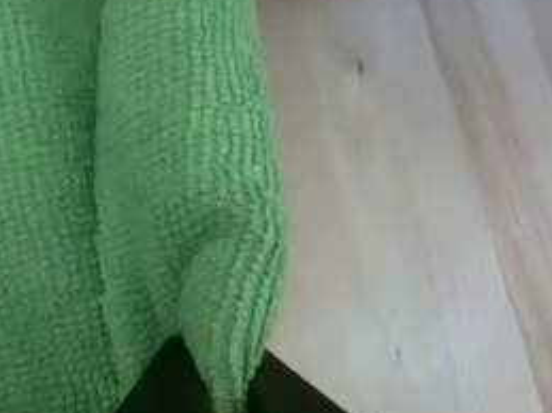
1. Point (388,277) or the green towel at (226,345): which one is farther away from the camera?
point (388,277)
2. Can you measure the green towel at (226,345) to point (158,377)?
roughly 0.5 in
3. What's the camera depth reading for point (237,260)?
roughly 4.1 in
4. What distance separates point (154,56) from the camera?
roughly 4.7 in
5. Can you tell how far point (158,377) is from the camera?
roughly 3.4 in
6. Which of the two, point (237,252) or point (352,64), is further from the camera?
point (352,64)
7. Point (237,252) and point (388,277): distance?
roughly 2.7 in
